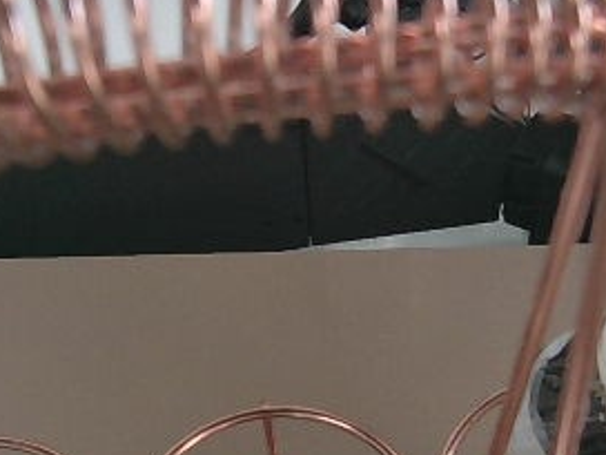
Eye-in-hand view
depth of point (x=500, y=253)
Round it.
Depth: 0.48 m.
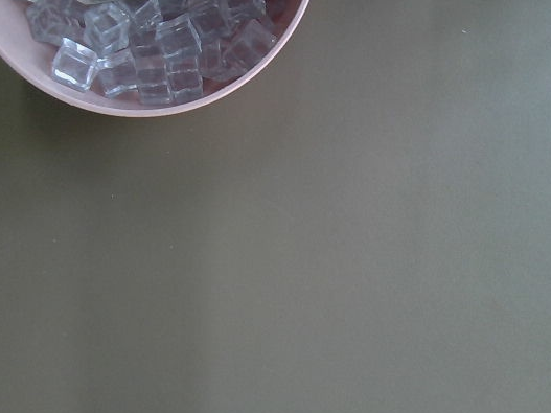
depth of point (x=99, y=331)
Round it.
Depth: 0.36 m.
